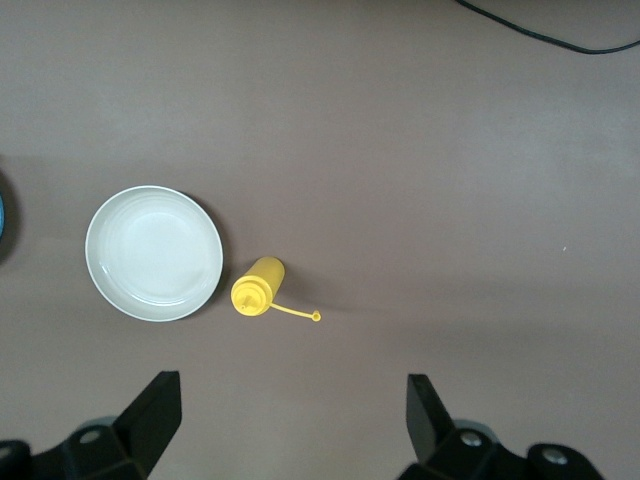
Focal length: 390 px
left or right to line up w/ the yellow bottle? left
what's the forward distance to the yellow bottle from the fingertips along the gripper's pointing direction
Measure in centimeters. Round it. 26 cm
